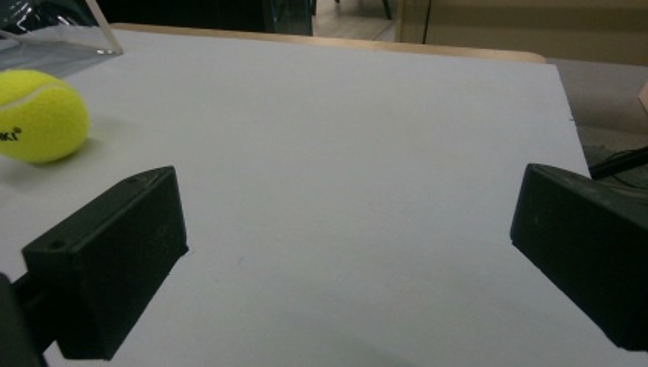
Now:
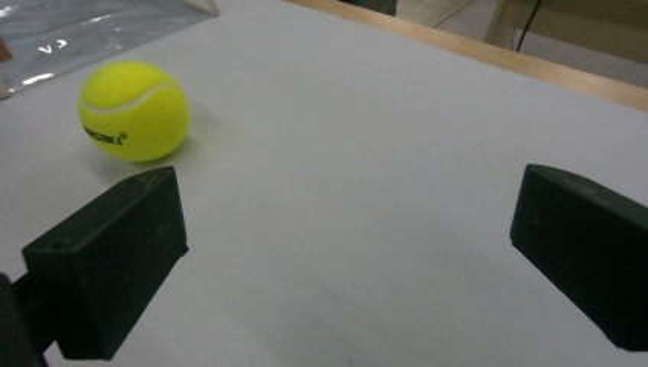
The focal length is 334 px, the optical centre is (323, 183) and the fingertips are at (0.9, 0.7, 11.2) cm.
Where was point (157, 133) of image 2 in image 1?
[52, 126]
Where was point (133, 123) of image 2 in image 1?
[26, 116]
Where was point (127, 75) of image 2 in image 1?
[15, 78]
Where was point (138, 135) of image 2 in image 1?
[32, 128]
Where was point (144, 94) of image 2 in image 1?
[33, 91]
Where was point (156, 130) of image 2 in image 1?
[51, 123]
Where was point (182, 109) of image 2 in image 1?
[77, 106]
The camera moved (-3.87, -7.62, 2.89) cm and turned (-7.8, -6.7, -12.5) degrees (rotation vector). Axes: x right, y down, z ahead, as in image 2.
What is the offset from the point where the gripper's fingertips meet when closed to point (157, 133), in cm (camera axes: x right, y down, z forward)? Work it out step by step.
Same point in image 1: (52, 126)
Lens distortion: small
With the camera's turn undone = (52, 126) rotated by (7.8, 6.7, 12.5) degrees = (124, 33)
Parallax in y = 33 - 133 = -100 px
Pixels from centre = 33 - 183 = -150 px
Depth = (focal length * move down - pixels from centre * move ahead) / parallax = (334 * (-7.62) - (-150) * 2.89) / (-100) = (-2545.08 - (-433.5)) / (-100) = -2111.58 / (-100) = 21.1 cm
Right of the camera = (x - centre x) * depth / focal length = (157 - 323) * 21.1 / 334 = -10.5 cm
Down from the camera = (y - centre y) * depth / focal length = (133 - 183) * 21.1 / 334 = -3.2 cm
From the fingertips = (right, down, depth) - fingertips = (-10.5, -3.2, 21.1) - (0.9, 0.7, 11.2) = (-11.4, -3.9, 9.9) cm
Between the fingers? no
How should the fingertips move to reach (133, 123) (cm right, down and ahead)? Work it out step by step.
Same point in image 1: (26, 116)
Lens distortion: small
With the camera's turn undone = (26, 116) rotated by (7.8, 6.7, 12.5) degrees = (102, 19)
Parallax in y = 19 - 123 = -104 px
Pixels from centre = 19 - 183 = -164 px
Depth = (focal length * move down - pixels from centre * move ahead) / parallax = (334 * (-7.62) - (-164) * 2.89) / (-104) = (-2545.08 - (-473.96)) / (-104) = -2071.12 / (-104) = 19.9 cm
Right of the camera = (x - centre x) * depth / focal length = (133 - 323) * 19.9 / 334 = -11.3 cm
Down from the camera = (y - centre y) * depth / focal length = (123 - 183) * 19.9 / 334 = -3.6 cm
From the fingertips = (right, down, depth) - fingertips = (-11.3, -3.6, 19.9) - (0.9, 0.7, 11.2) = (-12.2, -4.3, 8.7) cm
Between the fingers? no
